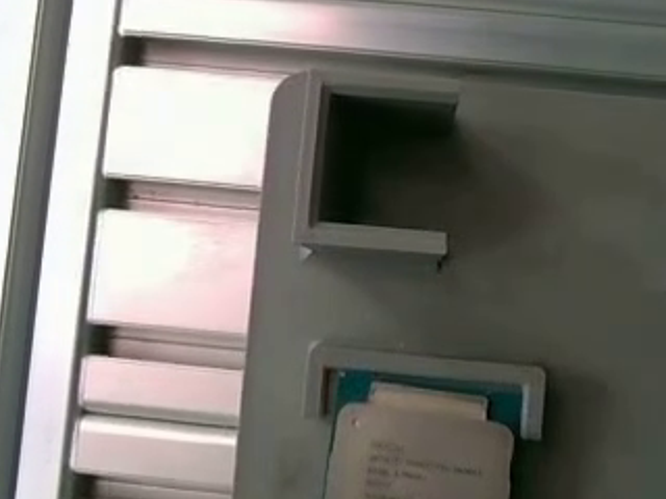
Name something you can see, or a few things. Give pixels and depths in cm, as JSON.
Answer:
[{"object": "cpu", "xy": [417, 489], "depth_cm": 19.6}]

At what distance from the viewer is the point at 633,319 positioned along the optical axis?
0.685ft

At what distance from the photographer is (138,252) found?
0.744ft

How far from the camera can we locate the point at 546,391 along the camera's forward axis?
0.209m

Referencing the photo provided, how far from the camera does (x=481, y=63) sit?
221 millimetres

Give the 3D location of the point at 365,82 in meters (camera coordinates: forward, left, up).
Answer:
(0.179, -0.007, 0.036)

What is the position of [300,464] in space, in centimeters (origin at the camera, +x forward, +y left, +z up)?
(21.2, 0.8, -5.5)

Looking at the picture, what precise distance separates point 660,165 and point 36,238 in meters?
0.169

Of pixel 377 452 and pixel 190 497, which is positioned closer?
pixel 377 452

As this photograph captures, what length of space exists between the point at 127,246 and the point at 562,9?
13.5cm

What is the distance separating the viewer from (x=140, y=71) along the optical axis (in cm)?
22.9

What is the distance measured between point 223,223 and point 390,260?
47mm

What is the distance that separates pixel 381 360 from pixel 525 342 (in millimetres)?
39

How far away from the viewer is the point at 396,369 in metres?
0.201

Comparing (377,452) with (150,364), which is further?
(150,364)

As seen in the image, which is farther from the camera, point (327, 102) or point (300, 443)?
point (300, 443)

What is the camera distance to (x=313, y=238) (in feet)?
0.578

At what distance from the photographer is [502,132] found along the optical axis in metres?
0.214
